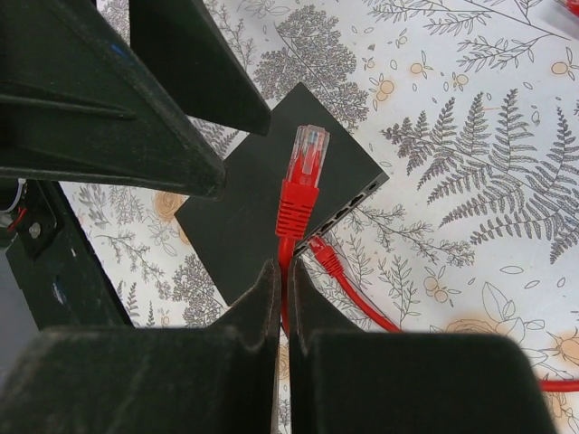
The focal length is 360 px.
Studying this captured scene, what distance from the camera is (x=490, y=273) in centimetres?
22.8

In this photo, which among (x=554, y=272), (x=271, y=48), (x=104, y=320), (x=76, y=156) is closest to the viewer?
(x=76, y=156)

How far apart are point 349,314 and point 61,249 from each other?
363 mm

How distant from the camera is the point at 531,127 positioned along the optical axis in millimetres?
226

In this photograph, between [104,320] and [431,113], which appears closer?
[431,113]

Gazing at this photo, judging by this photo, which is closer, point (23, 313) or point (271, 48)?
point (271, 48)

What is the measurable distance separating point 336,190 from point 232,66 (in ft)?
0.380

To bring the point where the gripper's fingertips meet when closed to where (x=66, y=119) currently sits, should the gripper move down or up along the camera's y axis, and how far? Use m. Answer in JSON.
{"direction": "up", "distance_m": 0.051}

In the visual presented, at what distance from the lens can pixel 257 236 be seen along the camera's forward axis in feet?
0.907

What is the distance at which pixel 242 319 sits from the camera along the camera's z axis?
0.275ft

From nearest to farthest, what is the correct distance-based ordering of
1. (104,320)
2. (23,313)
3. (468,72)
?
(468,72) < (104,320) < (23,313)

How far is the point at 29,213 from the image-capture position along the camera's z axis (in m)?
0.451

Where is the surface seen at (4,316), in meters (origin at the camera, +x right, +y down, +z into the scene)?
(-0.377, 0.127, 0.465)

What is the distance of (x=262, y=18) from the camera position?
0.329 meters

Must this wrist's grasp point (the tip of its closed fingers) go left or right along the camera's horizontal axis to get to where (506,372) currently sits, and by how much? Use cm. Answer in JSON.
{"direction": "right", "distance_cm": 2.1}

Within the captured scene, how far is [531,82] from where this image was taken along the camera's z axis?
229 mm

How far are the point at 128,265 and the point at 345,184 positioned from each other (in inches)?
9.90

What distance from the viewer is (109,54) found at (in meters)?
0.097

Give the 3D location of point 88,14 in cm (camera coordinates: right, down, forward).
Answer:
(-5.4, -5.5, 9.4)

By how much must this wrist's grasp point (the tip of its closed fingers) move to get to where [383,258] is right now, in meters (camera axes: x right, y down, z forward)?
(0.069, 0.008, 0.109)

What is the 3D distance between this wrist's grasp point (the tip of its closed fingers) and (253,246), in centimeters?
13.1

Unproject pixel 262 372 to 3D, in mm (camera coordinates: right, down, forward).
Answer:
(-4, 21, 49)

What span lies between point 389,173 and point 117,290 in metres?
0.300

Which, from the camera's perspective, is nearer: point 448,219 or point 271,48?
point 448,219

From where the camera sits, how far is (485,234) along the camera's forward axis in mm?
231

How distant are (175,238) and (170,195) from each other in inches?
1.72
